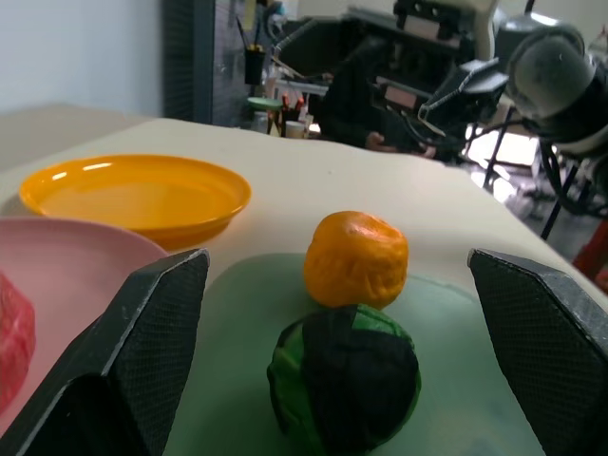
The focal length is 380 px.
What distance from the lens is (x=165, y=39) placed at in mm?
1045

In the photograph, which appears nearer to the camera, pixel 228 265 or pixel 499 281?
pixel 499 281

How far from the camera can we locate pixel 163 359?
71mm

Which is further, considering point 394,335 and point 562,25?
point 562,25

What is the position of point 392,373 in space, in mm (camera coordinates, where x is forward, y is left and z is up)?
(134, -31, -52)

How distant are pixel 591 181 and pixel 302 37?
308 mm

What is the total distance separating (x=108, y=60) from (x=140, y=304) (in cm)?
98.4

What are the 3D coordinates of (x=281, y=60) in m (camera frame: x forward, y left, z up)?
(0.190, 0.012, 0.087)

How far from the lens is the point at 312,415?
0.132 metres

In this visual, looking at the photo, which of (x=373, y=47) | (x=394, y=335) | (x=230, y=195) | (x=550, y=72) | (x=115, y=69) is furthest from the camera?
(x=115, y=69)

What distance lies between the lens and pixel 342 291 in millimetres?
222

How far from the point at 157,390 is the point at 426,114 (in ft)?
0.422

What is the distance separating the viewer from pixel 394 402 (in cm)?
13.2

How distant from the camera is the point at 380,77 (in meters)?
0.219

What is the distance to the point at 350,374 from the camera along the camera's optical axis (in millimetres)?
132

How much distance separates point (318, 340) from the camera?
0.143 m

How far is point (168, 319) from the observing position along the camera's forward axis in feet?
0.244

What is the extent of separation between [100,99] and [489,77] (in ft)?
3.012

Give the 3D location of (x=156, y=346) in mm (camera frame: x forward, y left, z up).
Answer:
(68, 27, -21)

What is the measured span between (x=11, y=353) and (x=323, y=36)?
0.694ft

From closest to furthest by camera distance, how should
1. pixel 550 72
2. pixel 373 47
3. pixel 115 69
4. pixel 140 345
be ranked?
pixel 140 345 < pixel 373 47 < pixel 550 72 < pixel 115 69

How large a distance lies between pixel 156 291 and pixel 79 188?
355 mm

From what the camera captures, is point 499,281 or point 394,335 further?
point 394,335
